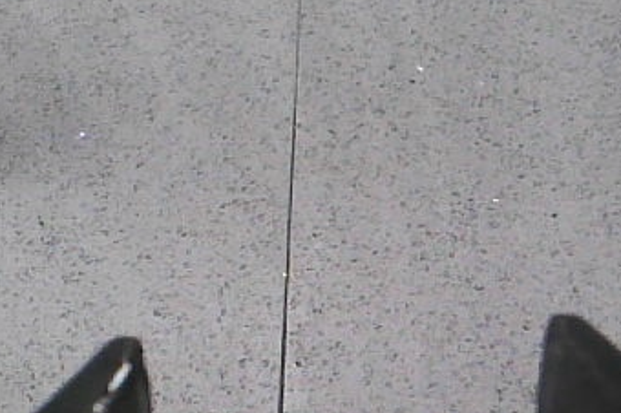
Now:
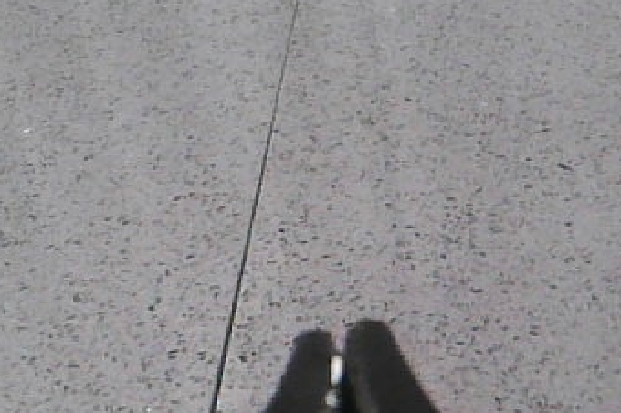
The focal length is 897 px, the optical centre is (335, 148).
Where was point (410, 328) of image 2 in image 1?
[427, 328]
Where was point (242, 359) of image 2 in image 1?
[297, 364]
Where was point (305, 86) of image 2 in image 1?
[320, 71]
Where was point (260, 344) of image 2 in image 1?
[309, 350]
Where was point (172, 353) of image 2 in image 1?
[242, 362]
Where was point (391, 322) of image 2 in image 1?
[412, 323]
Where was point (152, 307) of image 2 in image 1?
[219, 319]
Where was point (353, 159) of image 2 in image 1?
[369, 155]
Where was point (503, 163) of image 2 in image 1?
[498, 151]
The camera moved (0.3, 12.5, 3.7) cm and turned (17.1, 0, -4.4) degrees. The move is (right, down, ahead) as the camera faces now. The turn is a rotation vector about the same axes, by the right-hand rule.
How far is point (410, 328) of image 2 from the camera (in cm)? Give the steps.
In image 1: (427, 328)
Lens distortion: small
Without the rotation = (427, 328) rotated by (-17.1, 0, 4.4) degrees = (411, 641)
Parallax in y = 641 - 328 = 313 px
Pixels from centre = 641 - 148 = 493 px
Depth = (focal length * move down - pixels from centre * move ahead) / parallax = (897 * 12.5 - 493 * 3.7) / 313 = (11212.5 - 1824.1) / 313 = 9388.4 / 313 = 30.0 cm
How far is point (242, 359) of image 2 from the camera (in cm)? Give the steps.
In image 1: (297, 364)
Lens distortion: small
Without the rotation = (297, 364) rotated by (-17.1, 0, 4.4) degrees = (262, 675)
Parallax in y = 675 - 359 = 316 px
Pixels from centre = 675 - 148 = 527 px
Depth = (focal length * move down - pixels from centre * move ahead) / parallax = (897 * 12.5 - 527 * 3.7) / 316 = (11212.5 - 1949.9) / 316 = 9262.6 / 316 = 29.3 cm
